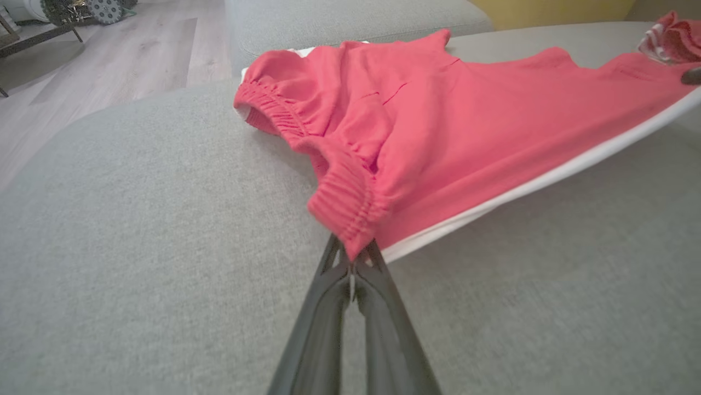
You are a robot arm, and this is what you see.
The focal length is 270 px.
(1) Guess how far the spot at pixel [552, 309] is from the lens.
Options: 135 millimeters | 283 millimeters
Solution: 135 millimeters
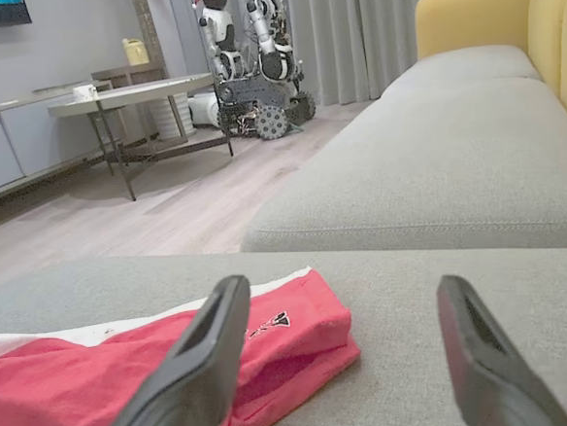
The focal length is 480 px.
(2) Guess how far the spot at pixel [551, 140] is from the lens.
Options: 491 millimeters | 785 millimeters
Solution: 785 millimeters
